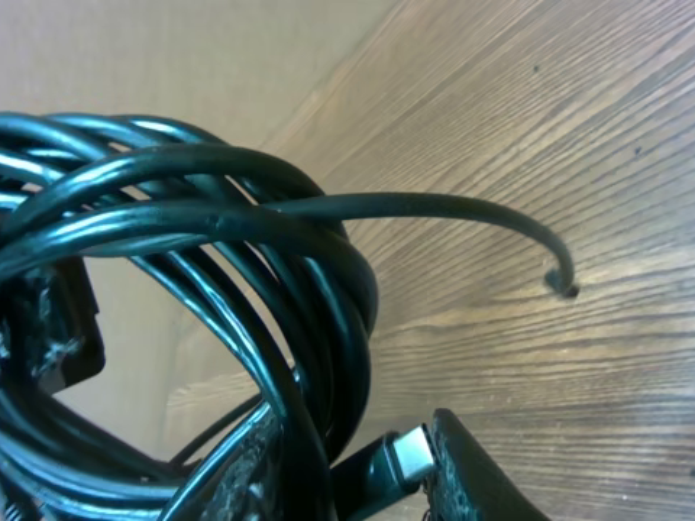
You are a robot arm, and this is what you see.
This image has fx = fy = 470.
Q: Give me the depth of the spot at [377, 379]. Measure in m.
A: 0.397 m
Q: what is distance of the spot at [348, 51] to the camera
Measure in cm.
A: 59.5 cm
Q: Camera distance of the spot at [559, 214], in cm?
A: 28.5 cm
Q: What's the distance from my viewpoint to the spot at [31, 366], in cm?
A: 10.7 cm
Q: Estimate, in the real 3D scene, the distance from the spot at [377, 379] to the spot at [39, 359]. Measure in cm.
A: 31.5 cm
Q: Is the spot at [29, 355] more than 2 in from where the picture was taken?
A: Yes
